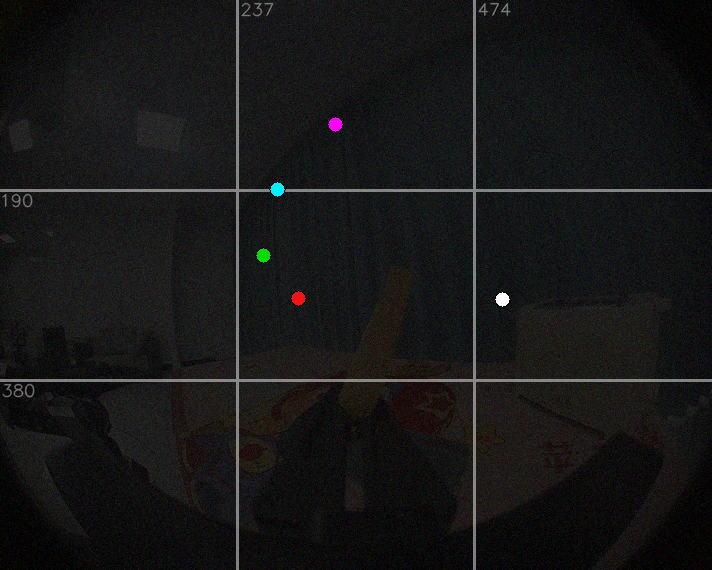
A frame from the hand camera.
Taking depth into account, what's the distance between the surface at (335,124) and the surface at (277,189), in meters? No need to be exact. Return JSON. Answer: {"result_m": 1.1}
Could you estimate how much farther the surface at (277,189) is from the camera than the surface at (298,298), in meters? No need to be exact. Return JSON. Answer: {"result_m": 0.3}
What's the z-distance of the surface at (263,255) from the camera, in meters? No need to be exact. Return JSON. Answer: {"result_m": 2.3}
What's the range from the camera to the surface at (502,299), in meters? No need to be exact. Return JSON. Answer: {"result_m": 0.8}
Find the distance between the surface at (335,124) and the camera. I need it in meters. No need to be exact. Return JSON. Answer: {"result_m": 1.5}
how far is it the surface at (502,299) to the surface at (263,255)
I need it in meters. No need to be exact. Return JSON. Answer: {"result_m": 2.5}
